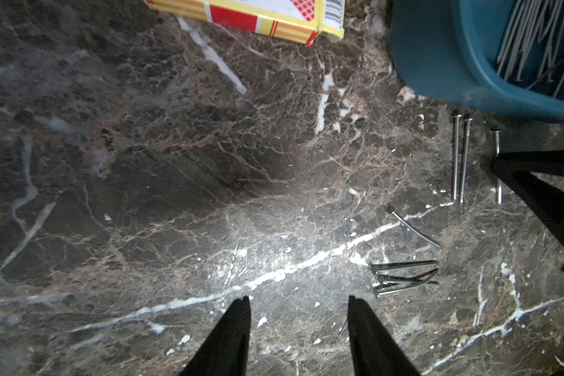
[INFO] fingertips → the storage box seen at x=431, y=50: 14.2 cm.
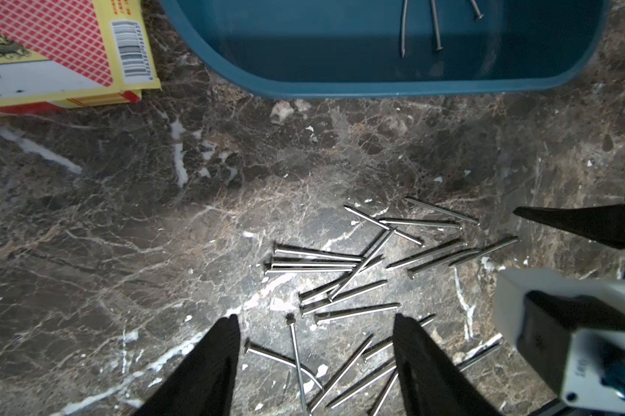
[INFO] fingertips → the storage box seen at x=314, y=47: 15.7 cm.
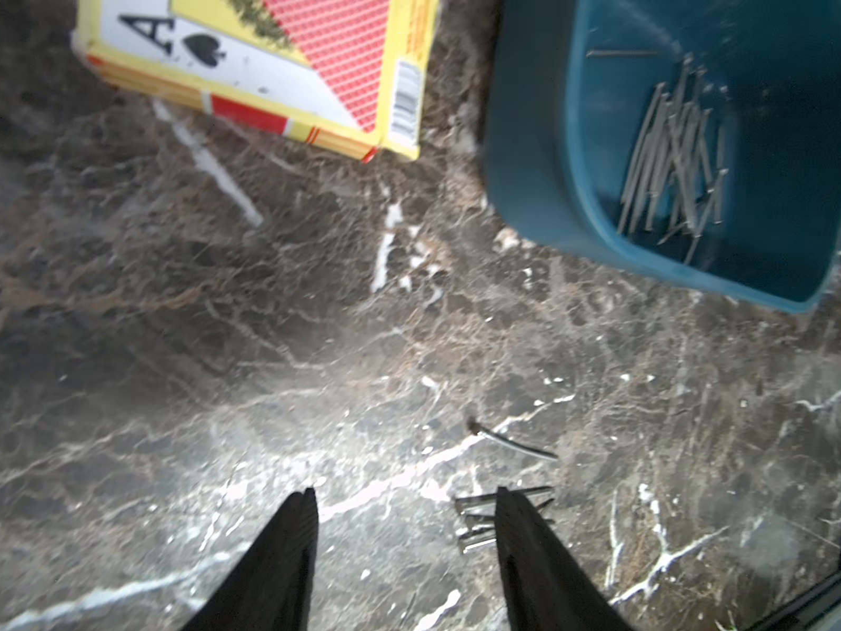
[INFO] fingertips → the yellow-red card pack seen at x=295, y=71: 13.5 cm.
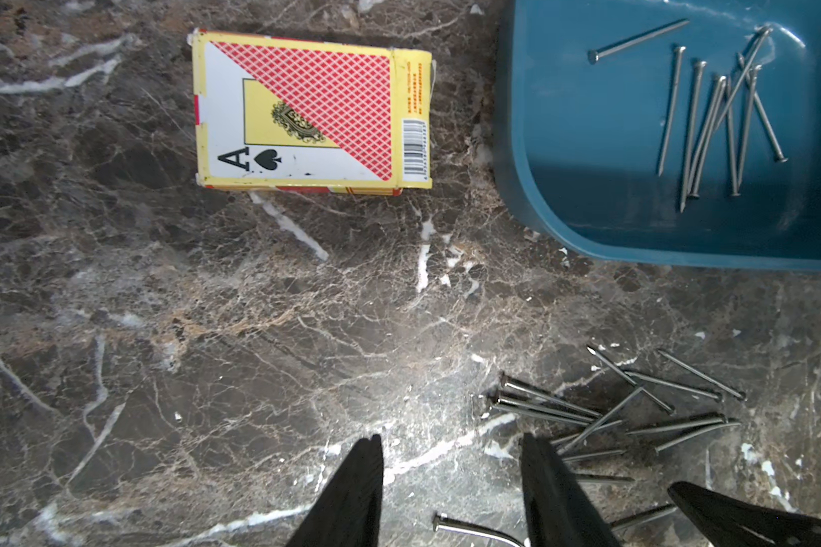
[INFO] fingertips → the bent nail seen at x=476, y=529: 15.3 cm.
